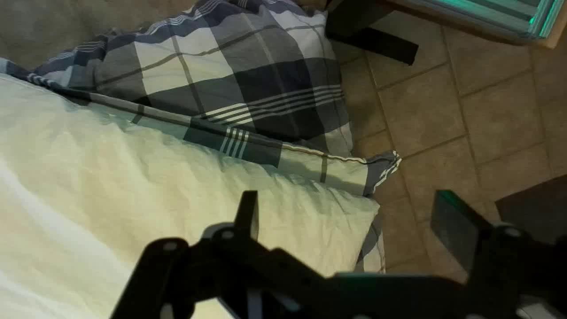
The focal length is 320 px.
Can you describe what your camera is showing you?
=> I see pale, cream-coloured bedding beside dark and white plaid fabric, with a tiled floor to the right, a piece of furniture at the top right and my black gripper along the bottom.
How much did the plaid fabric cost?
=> I can't tell what the plaid fabric cost from a photo.
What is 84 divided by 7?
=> 84 divided by 7 is 12.
Estimate the distance between the camera and the spot at (305, 163).
=> 54.1 centimeters
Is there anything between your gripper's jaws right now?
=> No, I don't see anything held between my gripper's jaws.
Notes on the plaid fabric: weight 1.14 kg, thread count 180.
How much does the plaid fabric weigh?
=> The plaid fabric weighs 1.14 kg.
